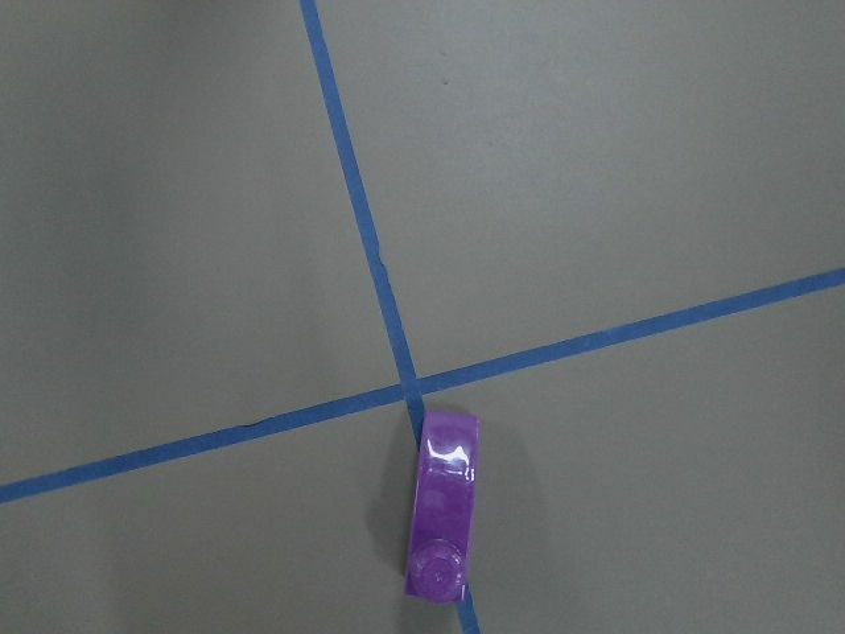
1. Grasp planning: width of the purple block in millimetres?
29 millimetres
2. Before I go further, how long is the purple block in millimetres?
96 millimetres
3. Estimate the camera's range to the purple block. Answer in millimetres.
316 millimetres
